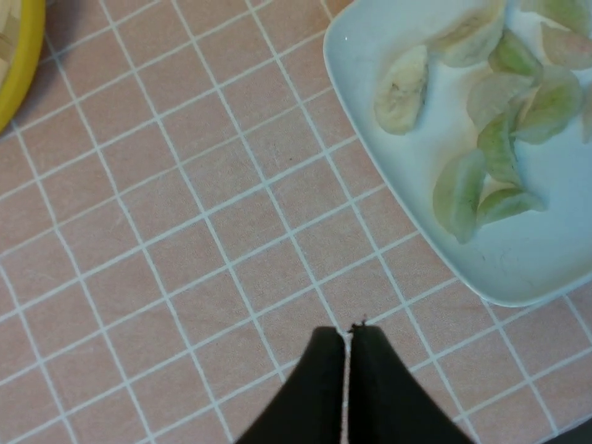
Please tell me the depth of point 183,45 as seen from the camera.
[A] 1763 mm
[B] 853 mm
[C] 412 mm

C

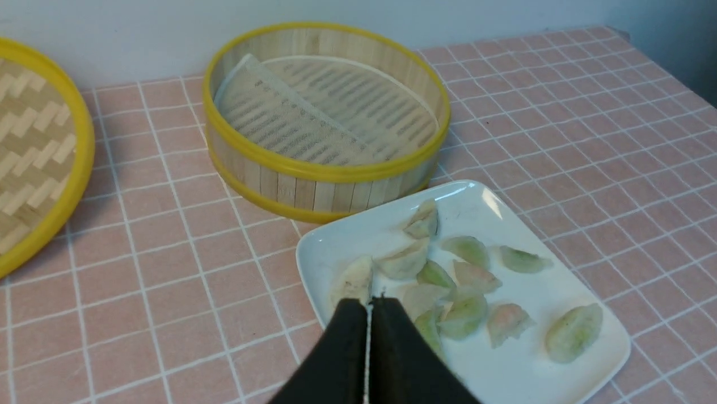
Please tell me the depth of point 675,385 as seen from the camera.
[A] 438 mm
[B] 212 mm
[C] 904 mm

A

